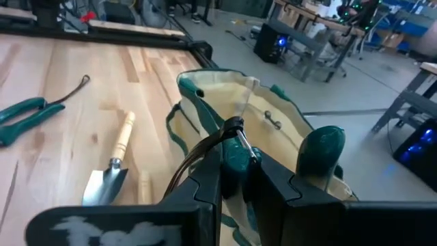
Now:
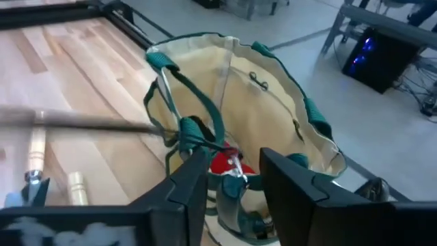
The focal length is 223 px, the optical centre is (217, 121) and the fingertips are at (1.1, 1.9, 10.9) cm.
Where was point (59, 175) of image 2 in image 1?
[133, 169]
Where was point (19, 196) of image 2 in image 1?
[102, 175]
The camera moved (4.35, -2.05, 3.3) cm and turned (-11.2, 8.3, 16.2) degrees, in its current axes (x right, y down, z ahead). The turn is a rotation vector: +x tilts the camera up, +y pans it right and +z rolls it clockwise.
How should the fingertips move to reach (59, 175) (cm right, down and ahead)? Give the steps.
Match in image 1: (133, 169)
Lens distortion: small
With the camera's turn undone = (133, 169) rotated by (11.2, -8.3, -16.2) degrees = (109, 153)
Shift in x = 109 - 59 = 50 px
Pixels from centre = 109 - 217 = -108 px
Depth = (focal length · move right - pixels from centre · move ahead) / shift = (223 · 4.35 - (-108) · 3.3) / 50 = (970.05 - (-356.4)) / 50 = 1326.45 / 50 = 26.5 cm
Right of the camera ≈ -19.0 cm
Down from the camera ≈ 6.5 cm
From the fingertips = (right, down, depth) - fingertips = (-19.0, 6.5, 26.5) - (1.1, 1.9, 10.9) = (-20.1, 4.6, 15.6) cm
Would the fingertips close on that exact spot? no
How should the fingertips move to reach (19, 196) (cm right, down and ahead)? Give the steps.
Match in image 1: (102, 175)
Lens distortion: small
With the camera's turn undone = (102, 175) rotated by (11.2, -8.3, -16.2) degrees = (79, 169)
Shift in x = 79 - 19 = 60 px
Pixels from centre = 79 - 217 = -138 px
Depth = (focal length · move right - pixels from centre · move ahead) / shift = (223 · 4.35 - (-138) · 3.3) / 60 = (970.05 - (-455.4)) / 60 = 1425.45 / 60 = 23.8 cm
Right of the camera ≈ -21.4 cm
Down from the camera ≈ 8.1 cm
From the fingertips = (right, down, depth) - fingertips = (-21.4, 8.1, 23.8) - (1.1, 1.9, 10.9) = (-22.5, 6.2, 12.9) cm
Would the fingertips close on that exact spot? no
